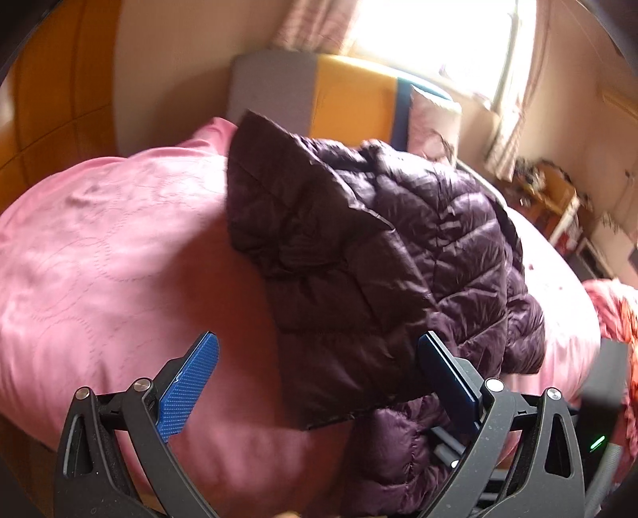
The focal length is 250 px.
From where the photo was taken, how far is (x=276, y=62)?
0.79 metres

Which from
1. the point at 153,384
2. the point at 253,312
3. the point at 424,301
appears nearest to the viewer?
the point at 153,384

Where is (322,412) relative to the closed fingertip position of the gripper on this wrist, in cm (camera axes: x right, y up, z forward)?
(0.2, -5.7, 0.7)

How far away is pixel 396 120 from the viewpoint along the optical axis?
99.0cm

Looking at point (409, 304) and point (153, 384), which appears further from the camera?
point (409, 304)

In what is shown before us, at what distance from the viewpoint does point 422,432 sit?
0.489ft

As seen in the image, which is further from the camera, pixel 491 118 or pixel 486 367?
pixel 491 118

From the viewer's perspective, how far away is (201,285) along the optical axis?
23.0cm

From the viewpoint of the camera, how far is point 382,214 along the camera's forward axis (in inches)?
9.77

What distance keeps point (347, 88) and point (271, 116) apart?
36.7 centimetres

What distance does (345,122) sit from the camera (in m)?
0.97

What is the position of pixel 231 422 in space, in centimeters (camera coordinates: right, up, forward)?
(-6.5, -11.3, 14.7)

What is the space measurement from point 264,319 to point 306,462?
12.9cm

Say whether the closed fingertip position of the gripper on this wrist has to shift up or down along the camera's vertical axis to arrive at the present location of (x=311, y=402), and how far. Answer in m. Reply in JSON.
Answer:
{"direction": "down", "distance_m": 0.051}

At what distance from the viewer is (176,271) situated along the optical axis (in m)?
0.24

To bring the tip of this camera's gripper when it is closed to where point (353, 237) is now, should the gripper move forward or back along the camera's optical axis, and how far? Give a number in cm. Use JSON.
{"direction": "forward", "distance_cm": 2.9}

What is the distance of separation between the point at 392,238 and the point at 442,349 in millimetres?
79

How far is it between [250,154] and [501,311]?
29.1 cm

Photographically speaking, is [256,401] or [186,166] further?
[186,166]

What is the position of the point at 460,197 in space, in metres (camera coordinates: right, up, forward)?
(0.167, 0.084, 0.250)

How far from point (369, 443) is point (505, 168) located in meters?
1.92

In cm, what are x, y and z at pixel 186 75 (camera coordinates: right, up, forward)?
(-70.4, 102.1, 86.5)

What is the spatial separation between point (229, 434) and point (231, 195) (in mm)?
224

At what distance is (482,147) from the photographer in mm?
1378

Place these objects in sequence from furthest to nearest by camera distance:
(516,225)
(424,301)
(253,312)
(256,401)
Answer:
(516,225), (253,312), (256,401), (424,301)

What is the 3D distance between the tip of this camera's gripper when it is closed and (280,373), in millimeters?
70

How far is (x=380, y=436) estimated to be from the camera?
0.465 feet
